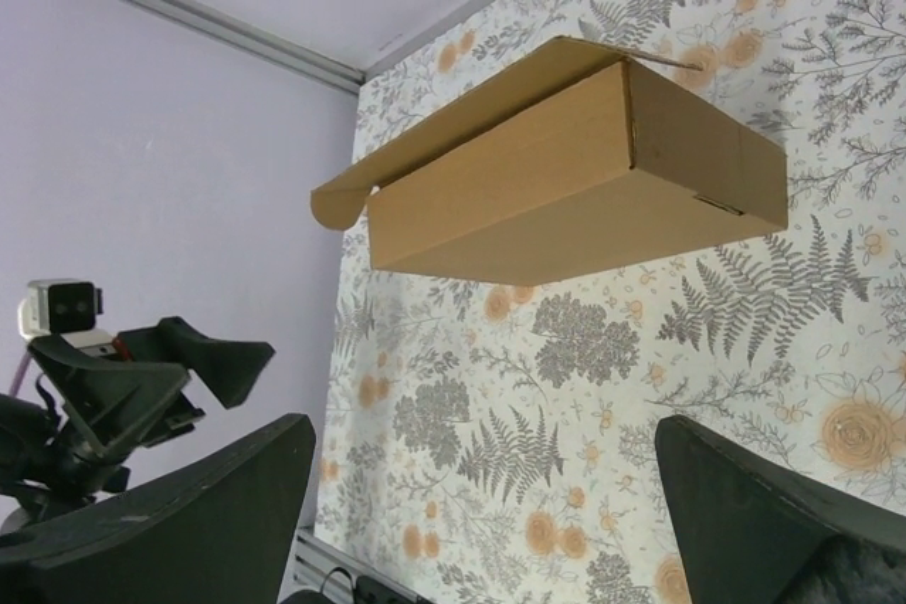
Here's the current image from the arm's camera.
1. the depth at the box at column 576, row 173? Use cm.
34.0
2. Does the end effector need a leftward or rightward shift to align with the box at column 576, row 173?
right
